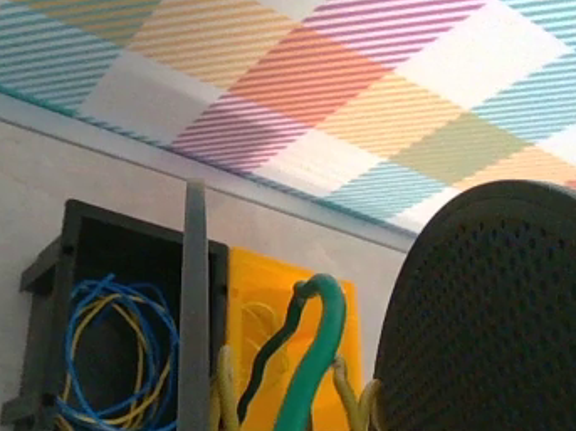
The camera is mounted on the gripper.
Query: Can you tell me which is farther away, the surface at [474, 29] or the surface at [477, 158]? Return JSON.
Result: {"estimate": "surface at [477, 158]"}
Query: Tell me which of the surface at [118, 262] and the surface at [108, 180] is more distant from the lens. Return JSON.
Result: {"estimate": "surface at [108, 180]"}
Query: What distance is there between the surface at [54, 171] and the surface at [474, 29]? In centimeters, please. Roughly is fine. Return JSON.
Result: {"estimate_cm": 31}
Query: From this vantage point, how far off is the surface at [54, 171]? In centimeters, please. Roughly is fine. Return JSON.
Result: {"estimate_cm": 48}
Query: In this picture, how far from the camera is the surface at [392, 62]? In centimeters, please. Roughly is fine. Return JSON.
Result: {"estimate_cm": 50}
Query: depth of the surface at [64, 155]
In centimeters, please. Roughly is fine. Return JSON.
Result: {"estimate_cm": 49}
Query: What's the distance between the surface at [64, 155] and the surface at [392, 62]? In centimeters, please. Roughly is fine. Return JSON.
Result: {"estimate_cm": 25}
